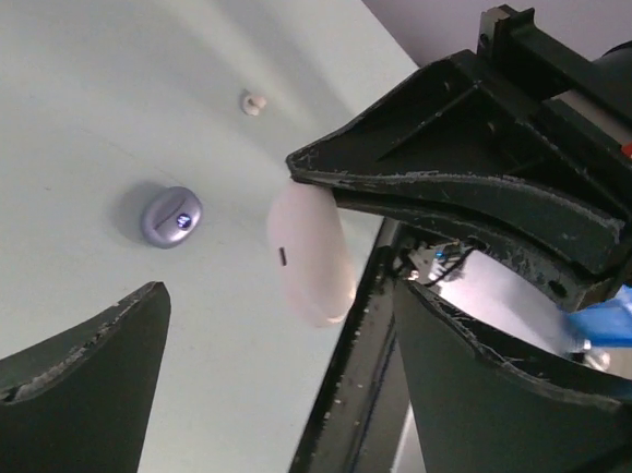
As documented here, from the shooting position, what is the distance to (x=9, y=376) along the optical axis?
70 mm

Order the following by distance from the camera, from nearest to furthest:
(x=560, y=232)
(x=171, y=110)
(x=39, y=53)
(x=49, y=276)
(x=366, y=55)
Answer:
(x=560, y=232), (x=49, y=276), (x=39, y=53), (x=171, y=110), (x=366, y=55)

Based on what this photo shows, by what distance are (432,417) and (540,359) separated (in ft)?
0.105

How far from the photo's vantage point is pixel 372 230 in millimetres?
632

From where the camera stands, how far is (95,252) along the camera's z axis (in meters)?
0.398

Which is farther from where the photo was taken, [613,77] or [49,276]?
[49,276]

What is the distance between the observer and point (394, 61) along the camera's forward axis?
2.400 feet

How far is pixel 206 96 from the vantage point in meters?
0.500

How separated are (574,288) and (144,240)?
0.363m

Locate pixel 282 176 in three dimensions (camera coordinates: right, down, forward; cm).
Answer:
(-4.1, -7.1, 54.8)

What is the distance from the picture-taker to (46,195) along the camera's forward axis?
0.380 m

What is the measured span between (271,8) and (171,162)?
0.263 m

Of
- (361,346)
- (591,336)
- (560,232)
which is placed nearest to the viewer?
(560,232)

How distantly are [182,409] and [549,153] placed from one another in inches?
14.99

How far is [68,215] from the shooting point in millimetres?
389

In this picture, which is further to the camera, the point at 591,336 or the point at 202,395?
the point at 591,336

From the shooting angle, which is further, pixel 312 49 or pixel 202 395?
pixel 312 49

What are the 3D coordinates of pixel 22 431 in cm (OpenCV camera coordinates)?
(-4.1, 2.7, 6.3)

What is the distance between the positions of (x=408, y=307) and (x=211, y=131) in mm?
414

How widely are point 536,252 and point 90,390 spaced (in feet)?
0.482

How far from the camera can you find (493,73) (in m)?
0.182

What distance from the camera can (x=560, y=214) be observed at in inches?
5.86

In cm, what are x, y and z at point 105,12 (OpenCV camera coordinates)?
(-20.7, -22.0, 44.2)
